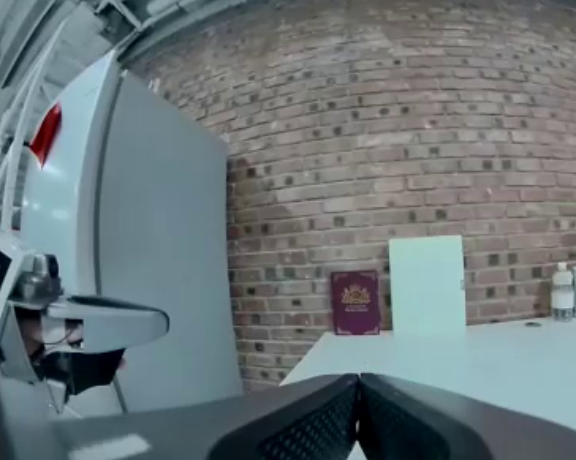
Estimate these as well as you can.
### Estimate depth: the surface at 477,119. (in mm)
677 millimetres or so.

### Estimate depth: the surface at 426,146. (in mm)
747 millimetres or so.

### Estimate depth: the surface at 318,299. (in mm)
846 millimetres or so.

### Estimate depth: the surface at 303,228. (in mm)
896 millimetres or so.

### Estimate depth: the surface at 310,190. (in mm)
899 millimetres or so.

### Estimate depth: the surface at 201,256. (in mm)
800 millimetres or so.

